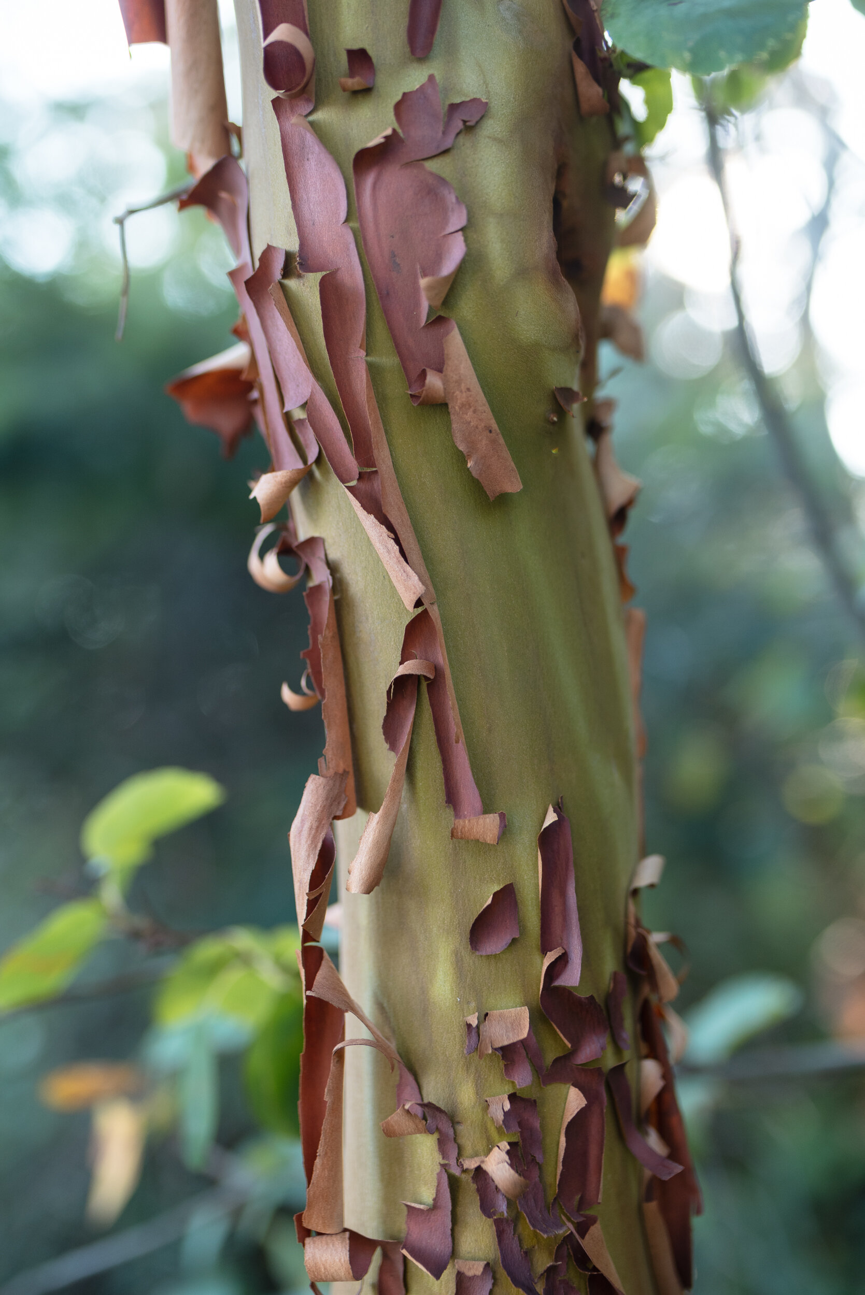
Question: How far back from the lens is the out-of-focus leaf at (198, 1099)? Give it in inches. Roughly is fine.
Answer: 14 in.

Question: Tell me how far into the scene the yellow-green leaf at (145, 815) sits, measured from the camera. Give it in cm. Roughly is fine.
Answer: 36 cm.

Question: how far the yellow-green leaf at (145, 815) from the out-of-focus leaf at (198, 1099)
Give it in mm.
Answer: 103 mm.

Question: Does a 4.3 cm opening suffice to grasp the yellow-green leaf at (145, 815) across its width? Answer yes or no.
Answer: Yes.

